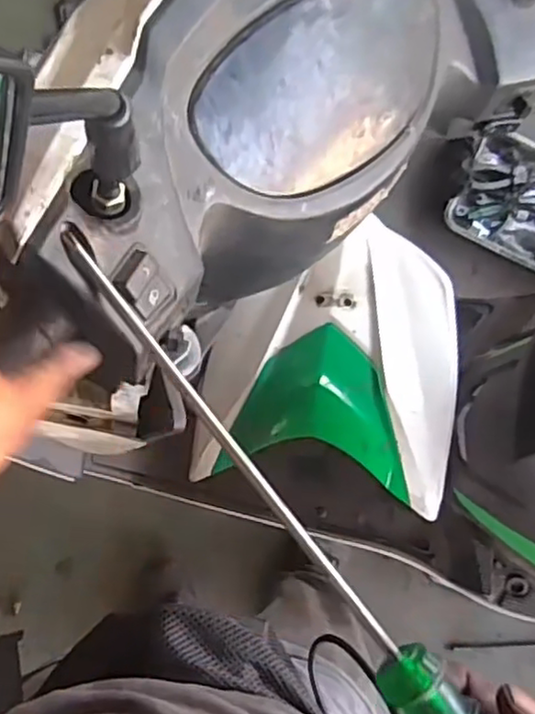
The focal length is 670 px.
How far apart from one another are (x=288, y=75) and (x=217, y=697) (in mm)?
360

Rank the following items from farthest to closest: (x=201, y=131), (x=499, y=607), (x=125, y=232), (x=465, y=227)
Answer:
(x=465, y=227)
(x=499, y=607)
(x=201, y=131)
(x=125, y=232)

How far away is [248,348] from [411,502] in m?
0.316

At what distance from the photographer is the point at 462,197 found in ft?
5.020

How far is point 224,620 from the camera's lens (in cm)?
44.3

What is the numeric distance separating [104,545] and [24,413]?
1.128 m

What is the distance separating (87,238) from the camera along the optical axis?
0.969 feet

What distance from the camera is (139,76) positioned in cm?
33.2

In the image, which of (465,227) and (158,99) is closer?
(158,99)

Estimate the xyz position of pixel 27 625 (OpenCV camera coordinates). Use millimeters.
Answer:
(-486, 543, 1256)

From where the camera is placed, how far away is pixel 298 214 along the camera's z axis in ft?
1.319

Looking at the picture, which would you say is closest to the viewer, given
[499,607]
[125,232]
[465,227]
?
[125,232]

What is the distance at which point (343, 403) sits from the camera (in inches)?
36.83

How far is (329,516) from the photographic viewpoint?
3.322 ft

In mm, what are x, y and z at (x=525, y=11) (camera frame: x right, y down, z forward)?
(164, -221, 479)

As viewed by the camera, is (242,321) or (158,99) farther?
(242,321)

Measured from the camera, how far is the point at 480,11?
1.532ft

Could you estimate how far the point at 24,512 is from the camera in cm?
126.4

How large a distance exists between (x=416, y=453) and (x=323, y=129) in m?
0.609

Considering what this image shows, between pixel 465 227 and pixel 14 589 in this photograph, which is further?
pixel 465 227

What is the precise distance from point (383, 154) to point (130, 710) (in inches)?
14.41

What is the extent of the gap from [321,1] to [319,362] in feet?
1.938

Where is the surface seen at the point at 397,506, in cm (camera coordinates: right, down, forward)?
(18.7, 22.2, 97.8)
